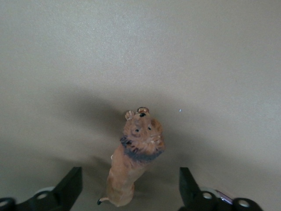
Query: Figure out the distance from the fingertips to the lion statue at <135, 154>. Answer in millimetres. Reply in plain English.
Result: The gap from the gripper tips to the lion statue at <135, 154> is around 51 mm.
